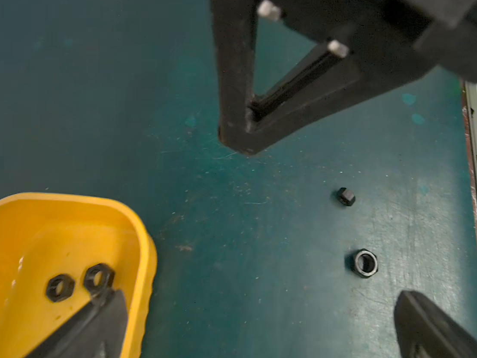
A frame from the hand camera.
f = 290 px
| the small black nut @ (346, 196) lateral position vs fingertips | right: 9.2 centimetres |
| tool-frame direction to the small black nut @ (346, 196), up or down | down |
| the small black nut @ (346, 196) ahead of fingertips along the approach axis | 18.9 centimetres |
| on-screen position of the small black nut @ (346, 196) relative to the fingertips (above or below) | above |
